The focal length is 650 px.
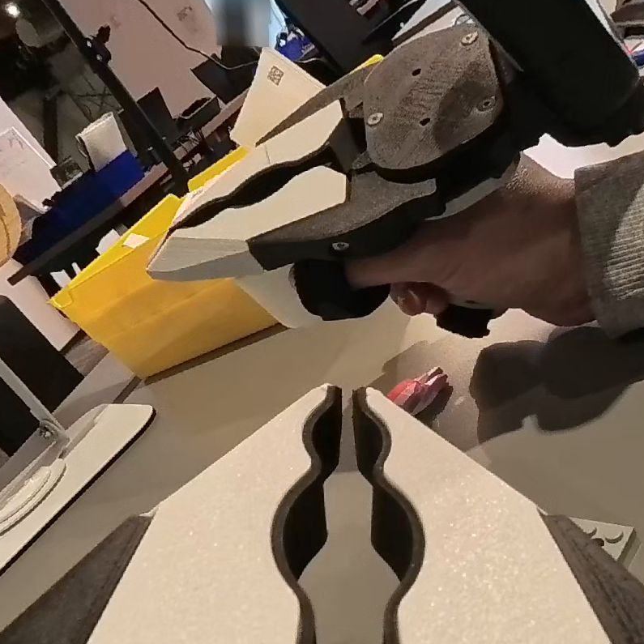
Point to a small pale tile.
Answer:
(612, 539)

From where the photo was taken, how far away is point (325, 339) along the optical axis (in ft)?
1.45

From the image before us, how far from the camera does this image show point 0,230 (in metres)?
0.55

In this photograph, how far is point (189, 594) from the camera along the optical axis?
78 mm

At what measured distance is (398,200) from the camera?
22.2 centimetres

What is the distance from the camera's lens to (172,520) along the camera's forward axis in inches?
3.64

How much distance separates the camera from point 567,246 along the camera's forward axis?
0.24m

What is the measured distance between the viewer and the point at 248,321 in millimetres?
530

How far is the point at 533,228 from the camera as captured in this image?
9.63 inches
